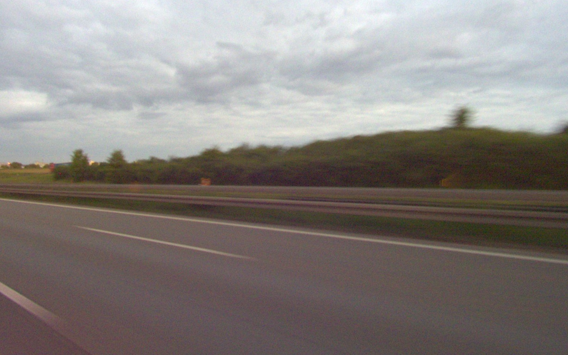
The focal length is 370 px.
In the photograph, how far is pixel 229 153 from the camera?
197 ft

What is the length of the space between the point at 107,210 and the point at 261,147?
42176mm

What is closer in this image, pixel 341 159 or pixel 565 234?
pixel 565 234

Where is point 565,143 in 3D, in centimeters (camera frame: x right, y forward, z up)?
(2309, 3261, 274)

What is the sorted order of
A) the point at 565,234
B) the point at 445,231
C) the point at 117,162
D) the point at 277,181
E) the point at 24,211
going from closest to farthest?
the point at 565,234, the point at 445,231, the point at 24,211, the point at 277,181, the point at 117,162

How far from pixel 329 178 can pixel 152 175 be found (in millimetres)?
31896

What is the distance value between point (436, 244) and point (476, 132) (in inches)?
1313

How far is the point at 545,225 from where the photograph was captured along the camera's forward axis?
813 centimetres

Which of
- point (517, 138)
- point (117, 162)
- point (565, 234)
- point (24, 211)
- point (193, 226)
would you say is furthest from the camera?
point (117, 162)

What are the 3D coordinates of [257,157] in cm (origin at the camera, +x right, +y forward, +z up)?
(-427, 5676, 296)

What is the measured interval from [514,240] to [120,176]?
68619 mm

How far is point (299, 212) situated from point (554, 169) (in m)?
29.4

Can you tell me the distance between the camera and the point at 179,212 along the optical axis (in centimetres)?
1550

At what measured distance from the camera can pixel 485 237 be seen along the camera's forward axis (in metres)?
8.97

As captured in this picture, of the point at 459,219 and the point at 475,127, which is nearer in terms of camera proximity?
the point at 459,219

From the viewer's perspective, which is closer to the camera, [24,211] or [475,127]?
[24,211]

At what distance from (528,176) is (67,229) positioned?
3638cm

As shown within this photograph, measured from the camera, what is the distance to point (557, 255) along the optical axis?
24.9 ft

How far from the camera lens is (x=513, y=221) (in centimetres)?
843

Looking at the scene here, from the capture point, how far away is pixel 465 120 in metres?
43.7

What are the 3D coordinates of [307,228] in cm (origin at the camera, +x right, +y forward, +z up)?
(70, 1116, -148)

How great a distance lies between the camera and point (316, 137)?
5530 centimetres

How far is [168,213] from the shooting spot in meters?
15.5
